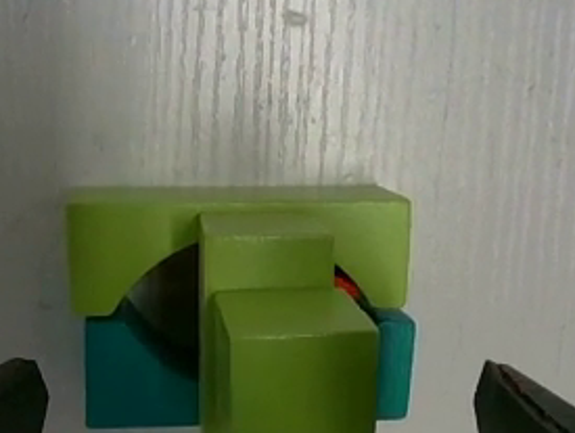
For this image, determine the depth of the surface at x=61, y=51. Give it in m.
0.188 metres, roughly.
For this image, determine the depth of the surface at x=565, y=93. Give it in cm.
I'd estimate 21.3 centimetres.
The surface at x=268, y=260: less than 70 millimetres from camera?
No
